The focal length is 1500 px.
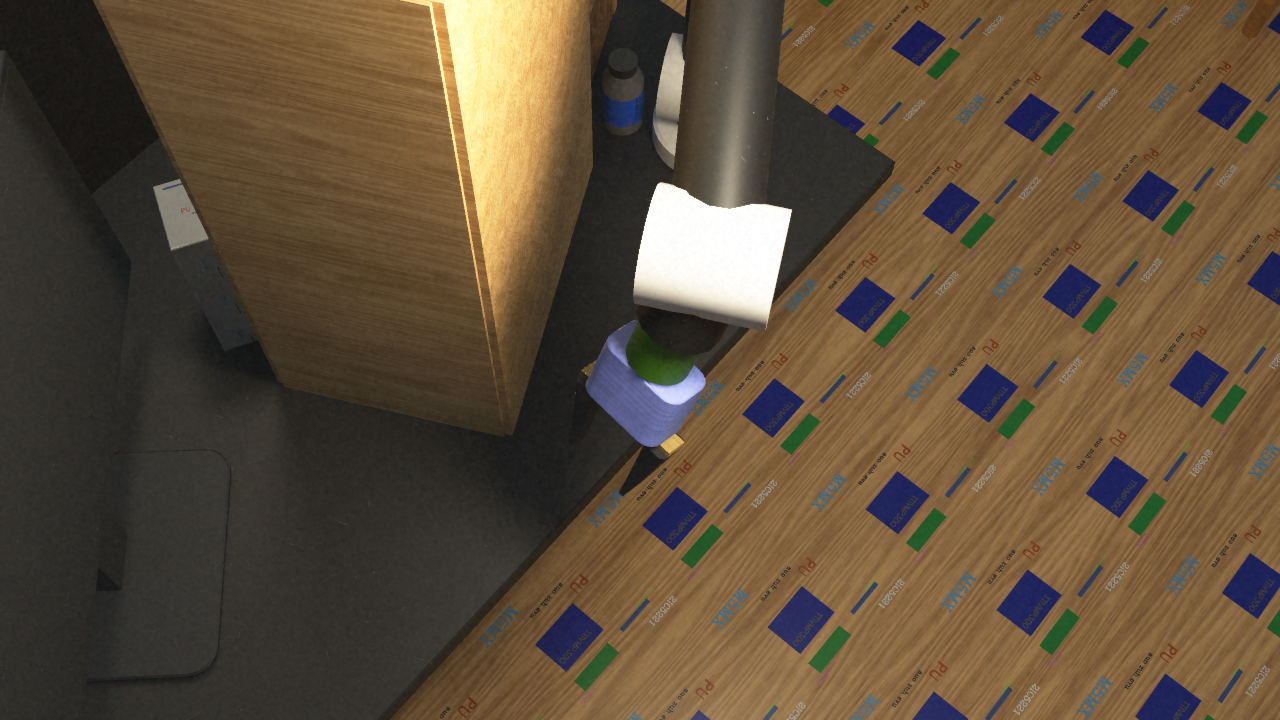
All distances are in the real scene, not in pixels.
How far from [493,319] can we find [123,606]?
45.7 centimetres

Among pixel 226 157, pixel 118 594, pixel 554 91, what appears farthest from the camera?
pixel 118 594

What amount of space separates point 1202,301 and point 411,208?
1.510m

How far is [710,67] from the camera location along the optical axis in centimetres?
105.4

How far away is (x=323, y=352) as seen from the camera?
4.510 feet

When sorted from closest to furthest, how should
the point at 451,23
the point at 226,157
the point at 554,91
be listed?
the point at 451,23 < the point at 226,157 < the point at 554,91

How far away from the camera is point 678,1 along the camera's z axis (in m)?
2.446

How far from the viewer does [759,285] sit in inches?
40.18

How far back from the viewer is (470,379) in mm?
1350

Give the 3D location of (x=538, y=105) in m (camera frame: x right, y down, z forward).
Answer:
(-0.083, -0.207, 1.221)

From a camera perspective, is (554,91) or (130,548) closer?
(554,91)

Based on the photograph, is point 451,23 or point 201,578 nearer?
point 451,23

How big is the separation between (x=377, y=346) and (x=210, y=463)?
0.231 metres

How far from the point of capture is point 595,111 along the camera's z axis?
1624 millimetres

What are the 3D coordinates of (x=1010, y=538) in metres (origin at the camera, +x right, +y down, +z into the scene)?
(0.509, 0.245, 2.059)

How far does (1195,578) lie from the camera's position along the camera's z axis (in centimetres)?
203.9

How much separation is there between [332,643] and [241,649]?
0.082m

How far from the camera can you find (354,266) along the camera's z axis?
1.199 m

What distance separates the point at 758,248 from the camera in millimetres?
1018

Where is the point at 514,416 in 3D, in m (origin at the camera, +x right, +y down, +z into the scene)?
(-0.121, 0.054, 1.445)

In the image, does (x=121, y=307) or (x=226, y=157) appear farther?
(x=121, y=307)

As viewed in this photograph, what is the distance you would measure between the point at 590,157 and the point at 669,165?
0.284 ft

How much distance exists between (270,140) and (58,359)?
30.2cm
